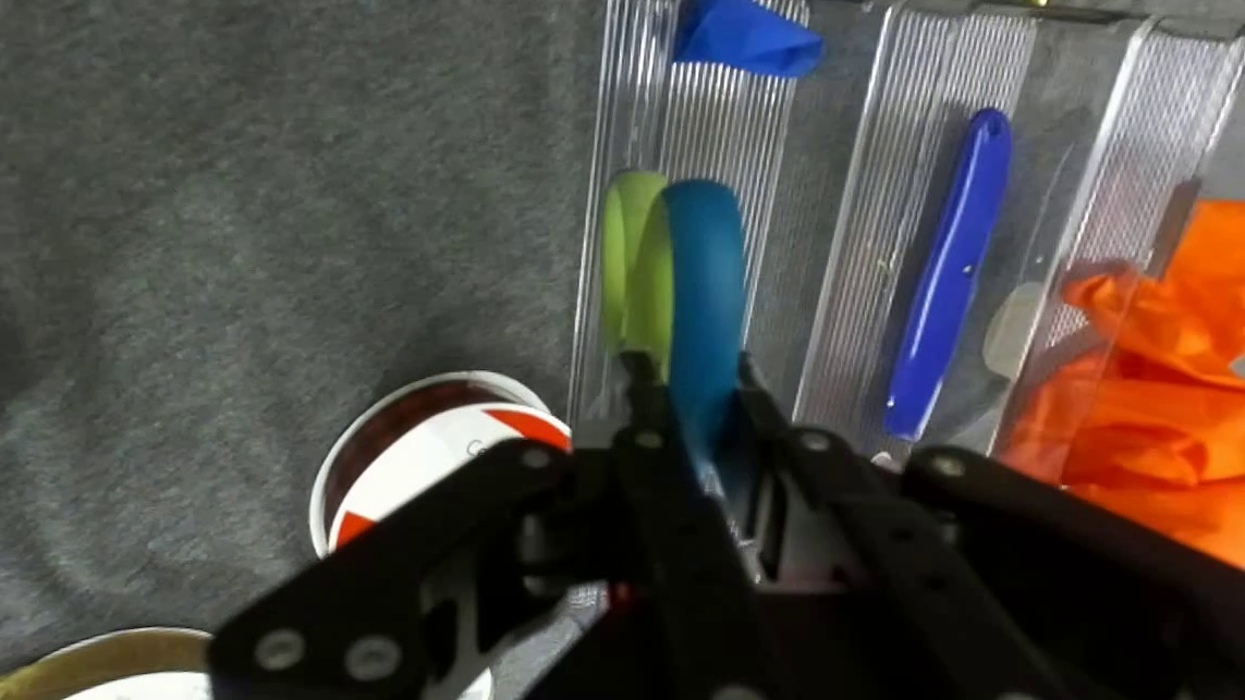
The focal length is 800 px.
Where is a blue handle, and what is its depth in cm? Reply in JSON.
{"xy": [986, 158], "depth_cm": 29.7}
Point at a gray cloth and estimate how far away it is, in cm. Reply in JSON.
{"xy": [221, 134], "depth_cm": 21.9}
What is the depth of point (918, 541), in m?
0.096
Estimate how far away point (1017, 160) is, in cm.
30.8
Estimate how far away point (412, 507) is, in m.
0.107
